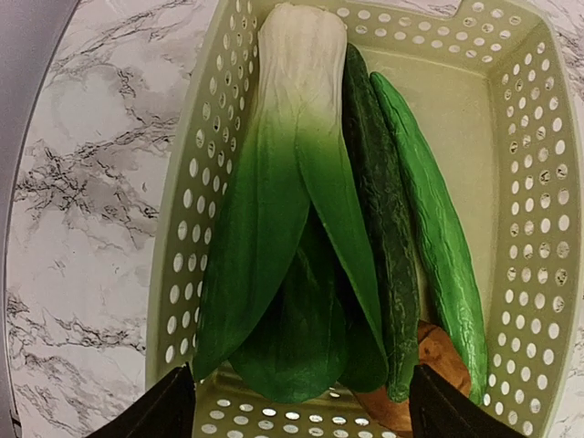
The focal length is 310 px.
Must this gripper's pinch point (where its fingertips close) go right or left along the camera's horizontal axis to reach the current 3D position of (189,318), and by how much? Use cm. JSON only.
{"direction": "left", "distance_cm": 5.7}

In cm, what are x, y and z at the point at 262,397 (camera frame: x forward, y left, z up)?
(18.2, 2.3, -11.4)

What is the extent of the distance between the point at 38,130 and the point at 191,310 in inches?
10.39

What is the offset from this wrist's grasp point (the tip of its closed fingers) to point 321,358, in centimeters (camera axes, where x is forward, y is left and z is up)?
(3.6, -1.0, -0.7)

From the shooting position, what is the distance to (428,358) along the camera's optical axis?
0.466 ft

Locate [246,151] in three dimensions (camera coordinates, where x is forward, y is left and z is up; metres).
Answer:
(0.147, 0.025, 0.036)

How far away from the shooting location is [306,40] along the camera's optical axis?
0.163m

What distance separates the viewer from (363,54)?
0.696 feet

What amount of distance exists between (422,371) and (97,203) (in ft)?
0.816

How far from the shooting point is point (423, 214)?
0.578ft

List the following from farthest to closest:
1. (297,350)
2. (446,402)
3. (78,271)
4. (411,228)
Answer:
1. (78,271)
2. (411,228)
3. (297,350)
4. (446,402)

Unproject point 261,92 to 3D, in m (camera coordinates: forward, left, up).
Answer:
(0.165, 0.021, 0.076)

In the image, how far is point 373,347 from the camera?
12.9 centimetres

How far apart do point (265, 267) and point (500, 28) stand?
21.9 centimetres

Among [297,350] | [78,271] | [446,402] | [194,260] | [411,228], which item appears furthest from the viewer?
[78,271]

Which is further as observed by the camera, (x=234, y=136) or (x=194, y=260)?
(x=234, y=136)

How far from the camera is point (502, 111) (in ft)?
0.623

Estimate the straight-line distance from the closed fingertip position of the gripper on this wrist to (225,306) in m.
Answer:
0.047

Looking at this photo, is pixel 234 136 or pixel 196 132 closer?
pixel 196 132

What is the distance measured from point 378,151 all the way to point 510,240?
0.113 meters

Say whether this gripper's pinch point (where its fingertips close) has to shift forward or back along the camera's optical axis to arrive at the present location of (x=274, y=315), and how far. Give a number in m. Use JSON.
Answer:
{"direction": "forward", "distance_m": 0.037}

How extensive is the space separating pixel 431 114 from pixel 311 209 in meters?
0.143

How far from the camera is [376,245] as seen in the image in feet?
0.491

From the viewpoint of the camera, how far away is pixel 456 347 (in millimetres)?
163

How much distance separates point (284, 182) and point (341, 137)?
0.168ft

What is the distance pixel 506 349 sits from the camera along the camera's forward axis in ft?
0.520

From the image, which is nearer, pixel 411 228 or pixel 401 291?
pixel 401 291
